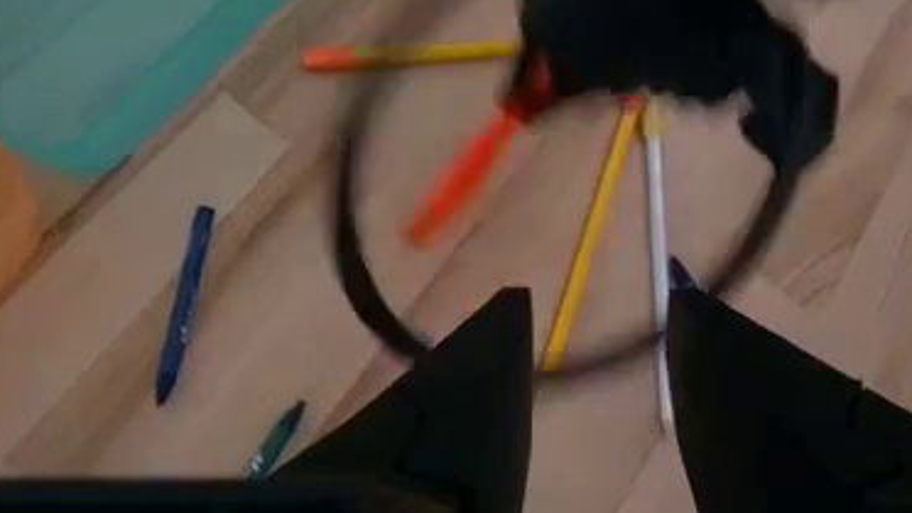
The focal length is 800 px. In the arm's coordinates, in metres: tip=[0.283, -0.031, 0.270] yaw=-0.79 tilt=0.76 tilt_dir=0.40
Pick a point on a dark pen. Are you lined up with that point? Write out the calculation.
Dark pen: at (180, 322)
Going straight down, the gripper lands at: (358, 429)
Error right in the picture ≈ -0.081 m
Error up in the picture ≈ 0.043 m
Picture right, in the arm's axes = (cos(yaw), sin(yaw)) = (cos(-0.79), sin(-0.79)) = (0.704, -0.710)
Picture up, in the arm's axes = (-sin(yaw), cos(yaw)) = (0.710, 0.704)
Move = error right × picture right + error up × picture up = -0.081 × (0.704, -0.710) + 0.043 × (0.710, 0.704) = (-0.026, 0.088) m
Goal = tip + move = (0.283, -0.031) + (-0.026, 0.088) = (0.257, 0.057) m
Length of the move = √((-0.026)² + 0.088²) = 0.092 m
Lined up (within 0.02 m)? 0.092 ≥ 0.02, so no
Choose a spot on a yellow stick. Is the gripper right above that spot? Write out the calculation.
Yellow stick: at (572, 295)
Going straight down, the gripper lands at: (358, 429)
Error right in the picture ≈ 0.101 m
Error up in the picture ≈ 0.068 m
Picture right, in the arm's axes = (cos(yaw), sin(yaw)) = (cos(-0.79), sin(-0.79)) = (0.704, -0.710)
Picture up, in the arm's axes = (-sin(yaw), cos(yaw)) = (0.710, 0.704)
Move = error right × picture right + error up × picture up = 0.101 × (0.704, -0.710) + 0.068 × (0.710, 0.704) = (0.119, -0.024) m
Goal = tip + move = (0.283, -0.031) + (0.119, -0.024) = (0.402, -0.055) m
Length of the move = √(0.119² + (-0.024)²) = 0.121 m
Lined up (within 0.02 m)? 0.121 ≥ 0.02, so no
